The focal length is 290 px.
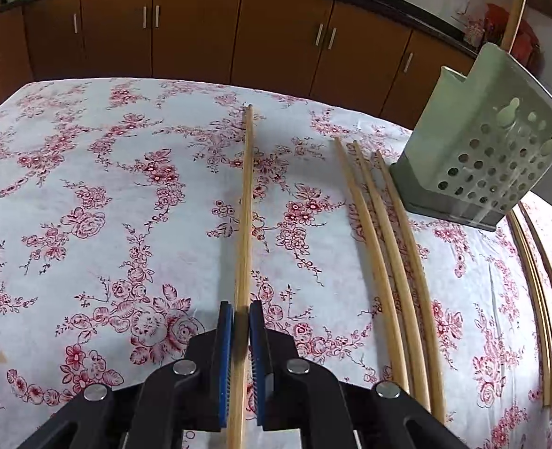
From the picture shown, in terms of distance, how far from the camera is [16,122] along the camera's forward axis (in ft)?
0.60

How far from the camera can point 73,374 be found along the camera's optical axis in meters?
0.09

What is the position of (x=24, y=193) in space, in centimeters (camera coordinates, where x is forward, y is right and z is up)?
(13.8, -16.5, 2.3)

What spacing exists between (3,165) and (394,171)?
0.32m

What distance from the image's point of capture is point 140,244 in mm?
140

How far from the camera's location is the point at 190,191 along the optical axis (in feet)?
0.56

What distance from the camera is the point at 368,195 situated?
0.689 ft

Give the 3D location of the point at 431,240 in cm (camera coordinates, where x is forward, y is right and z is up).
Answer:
(19.6, 11.7, -1.0)

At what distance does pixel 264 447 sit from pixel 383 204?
17.7 cm

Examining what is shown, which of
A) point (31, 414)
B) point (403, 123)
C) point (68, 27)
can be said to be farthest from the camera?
point (403, 123)

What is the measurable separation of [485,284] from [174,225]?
230 mm

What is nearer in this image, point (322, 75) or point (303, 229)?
point (303, 229)

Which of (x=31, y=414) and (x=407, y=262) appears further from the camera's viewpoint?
(x=407, y=262)

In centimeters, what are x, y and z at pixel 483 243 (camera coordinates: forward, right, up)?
(21.4, 19.0, -1.4)

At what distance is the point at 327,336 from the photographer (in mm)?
132

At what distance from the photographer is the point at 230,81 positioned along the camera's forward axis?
48.53 inches

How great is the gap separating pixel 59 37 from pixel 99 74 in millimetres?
329

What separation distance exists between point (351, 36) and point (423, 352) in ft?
4.27

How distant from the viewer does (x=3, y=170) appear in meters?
0.14

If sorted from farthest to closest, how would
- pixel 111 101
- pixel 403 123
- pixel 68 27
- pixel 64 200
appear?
1. pixel 403 123
2. pixel 68 27
3. pixel 111 101
4. pixel 64 200

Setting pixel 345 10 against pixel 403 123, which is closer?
pixel 345 10

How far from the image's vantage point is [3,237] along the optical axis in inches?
4.51

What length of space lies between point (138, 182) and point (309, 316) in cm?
12.9
